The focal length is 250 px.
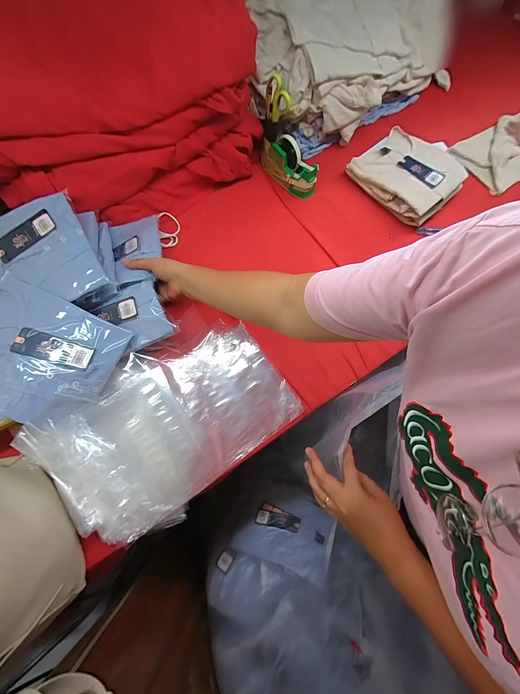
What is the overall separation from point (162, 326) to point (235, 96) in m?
0.513

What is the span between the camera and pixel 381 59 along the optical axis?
25.40 inches

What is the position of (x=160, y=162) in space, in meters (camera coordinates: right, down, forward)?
(-0.224, -0.415, 0.562)

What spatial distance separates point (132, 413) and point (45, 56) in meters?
0.607

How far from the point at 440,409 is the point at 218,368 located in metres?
0.399

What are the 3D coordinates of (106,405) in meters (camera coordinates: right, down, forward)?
(-0.278, 0.106, 0.452)

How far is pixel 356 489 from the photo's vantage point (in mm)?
373

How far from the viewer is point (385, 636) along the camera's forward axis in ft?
1.970

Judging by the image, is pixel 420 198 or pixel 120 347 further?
pixel 420 198

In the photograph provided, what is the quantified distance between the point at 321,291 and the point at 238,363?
29.5cm

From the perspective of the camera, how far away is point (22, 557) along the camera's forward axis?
30.7cm

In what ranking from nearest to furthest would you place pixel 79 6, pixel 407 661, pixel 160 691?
pixel 79 6 → pixel 160 691 → pixel 407 661

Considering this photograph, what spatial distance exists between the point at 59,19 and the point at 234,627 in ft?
3.928

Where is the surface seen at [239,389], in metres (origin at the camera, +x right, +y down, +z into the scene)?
(-0.044, 0.090, 0.529)

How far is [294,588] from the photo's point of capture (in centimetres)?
56.7

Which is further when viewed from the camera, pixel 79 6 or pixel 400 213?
pixel 400 213

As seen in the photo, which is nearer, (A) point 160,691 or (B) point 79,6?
(B) point 79,6

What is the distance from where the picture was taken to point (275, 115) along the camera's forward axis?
23.62 inches

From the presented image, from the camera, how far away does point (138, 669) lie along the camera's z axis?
43.4cm

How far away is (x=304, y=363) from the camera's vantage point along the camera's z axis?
21.89 inches

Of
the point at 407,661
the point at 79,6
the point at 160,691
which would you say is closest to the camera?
the point at 79,6

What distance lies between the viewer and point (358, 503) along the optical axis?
36.2 cm

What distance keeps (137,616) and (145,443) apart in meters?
0.357
